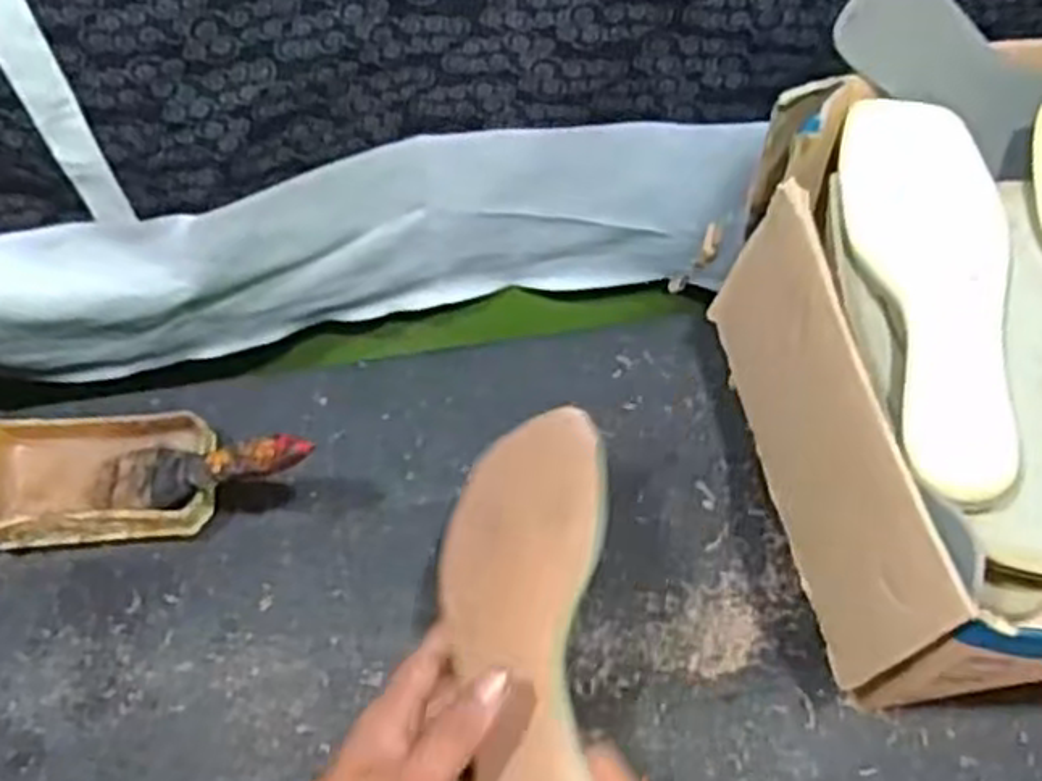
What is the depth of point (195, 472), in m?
0.58
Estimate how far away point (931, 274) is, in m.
0.54
